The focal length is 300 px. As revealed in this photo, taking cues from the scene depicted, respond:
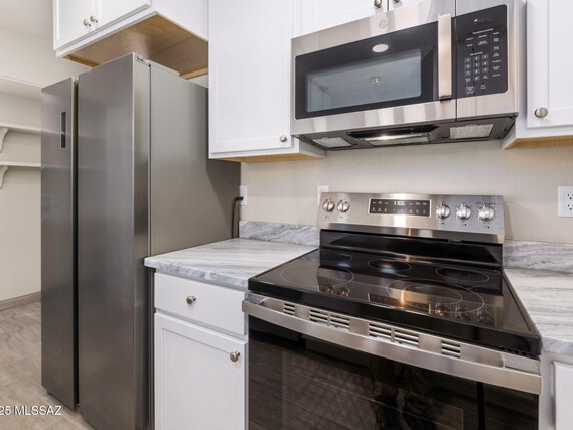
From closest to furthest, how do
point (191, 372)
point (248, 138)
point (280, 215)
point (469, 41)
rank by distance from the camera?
point (469, 41), point (191, 372), point (248, 138), point (280, 215)

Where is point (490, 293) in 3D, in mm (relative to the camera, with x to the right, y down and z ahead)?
(632, 243, 911)

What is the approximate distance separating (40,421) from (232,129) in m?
1.88

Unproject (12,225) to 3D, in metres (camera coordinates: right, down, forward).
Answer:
(-2.87, 0.11, 3.26)

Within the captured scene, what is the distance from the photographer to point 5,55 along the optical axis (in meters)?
2.85

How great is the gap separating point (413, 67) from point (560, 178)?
73 centimetres

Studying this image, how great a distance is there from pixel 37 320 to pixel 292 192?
289cm

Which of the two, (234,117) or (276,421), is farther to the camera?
(234,117)

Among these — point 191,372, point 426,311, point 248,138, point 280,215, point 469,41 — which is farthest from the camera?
point 280,215

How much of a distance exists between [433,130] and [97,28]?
185 centimetres

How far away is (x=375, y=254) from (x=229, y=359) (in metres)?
0.78

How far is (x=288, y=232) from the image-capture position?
5.80ft

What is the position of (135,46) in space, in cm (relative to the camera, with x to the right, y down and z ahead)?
(-92, -103, 187)

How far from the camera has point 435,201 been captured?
4.24ft

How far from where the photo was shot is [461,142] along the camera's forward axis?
131cm

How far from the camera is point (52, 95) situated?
171 centimetres

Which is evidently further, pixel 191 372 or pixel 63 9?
pixel 63 9

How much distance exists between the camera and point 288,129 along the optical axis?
4.54 ft

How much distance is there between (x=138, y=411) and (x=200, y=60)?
2001mm

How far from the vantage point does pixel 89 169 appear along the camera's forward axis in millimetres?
1531

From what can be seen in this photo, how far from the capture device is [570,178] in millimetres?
1125

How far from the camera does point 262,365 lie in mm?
1044

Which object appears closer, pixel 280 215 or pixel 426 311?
pixel 426 311
